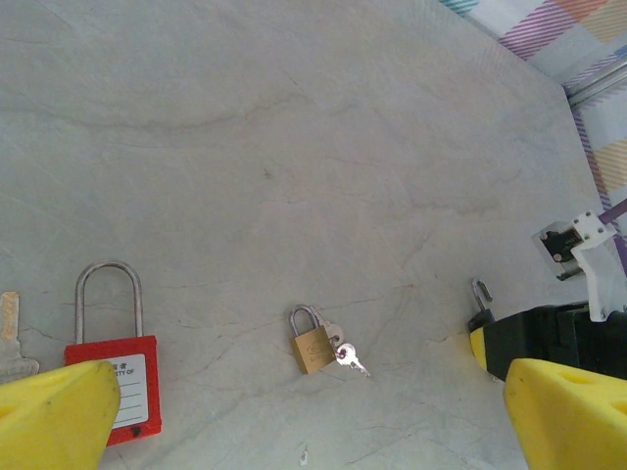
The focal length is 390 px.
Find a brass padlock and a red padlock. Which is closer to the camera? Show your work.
Brass padlock: at (314, 352), depth ≈ 24.6 cm
Red padlock: at (131, 356), depth ≈ 18.0 cm
Compare the depths: 18.0 < 24.6
Answer: red padlock
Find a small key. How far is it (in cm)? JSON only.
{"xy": [347, 357], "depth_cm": 26.6}
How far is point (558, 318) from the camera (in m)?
0.258
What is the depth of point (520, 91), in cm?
59.9
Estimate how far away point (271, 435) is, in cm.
22.4
